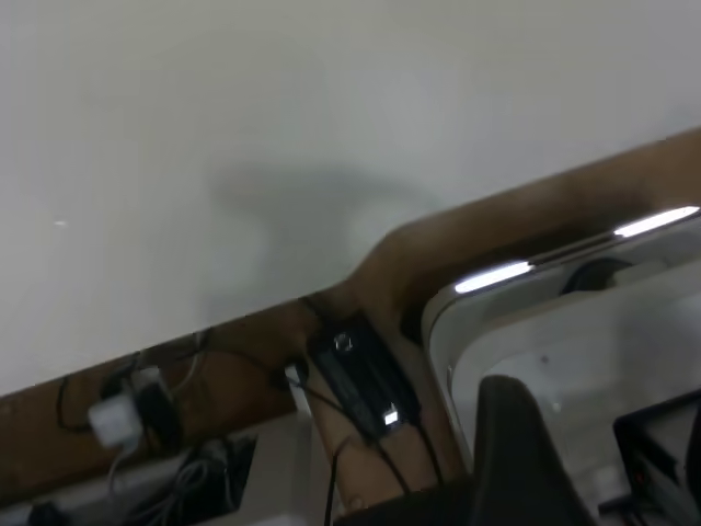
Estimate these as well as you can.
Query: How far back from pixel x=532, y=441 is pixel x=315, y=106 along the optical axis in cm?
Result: 34.3 cm
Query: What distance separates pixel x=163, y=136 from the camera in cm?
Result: 44.3 cm
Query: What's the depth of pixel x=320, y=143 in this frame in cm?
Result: 44.6 cm
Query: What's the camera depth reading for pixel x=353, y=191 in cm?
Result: 45.2 cm
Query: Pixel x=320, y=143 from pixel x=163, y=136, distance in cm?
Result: 10.3 cm
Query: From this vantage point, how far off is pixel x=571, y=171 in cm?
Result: 45.6 cm
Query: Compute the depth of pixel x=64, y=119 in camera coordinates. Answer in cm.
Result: 44.0 cm
